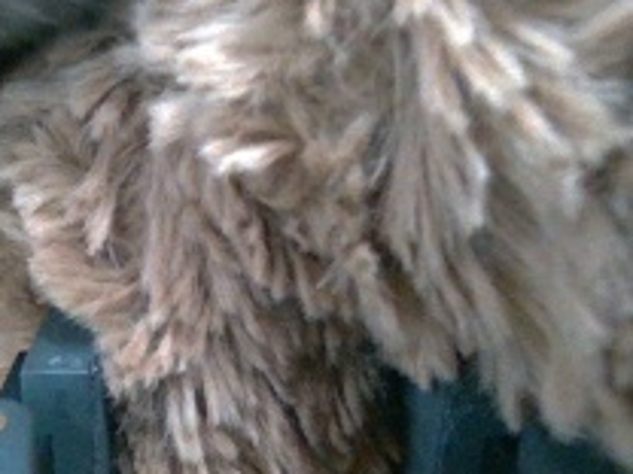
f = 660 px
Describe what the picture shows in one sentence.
A close-up of shaggy brown fur, likely from a plush item, fills most of the view, with dark gripper parts visible along the bottom edge.
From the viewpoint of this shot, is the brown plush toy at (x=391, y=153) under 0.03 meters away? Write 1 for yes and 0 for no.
0
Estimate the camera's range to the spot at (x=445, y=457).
Roughly 0.078 meters
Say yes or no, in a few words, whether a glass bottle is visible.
No, no glass bottle is visible.
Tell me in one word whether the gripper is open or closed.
Open
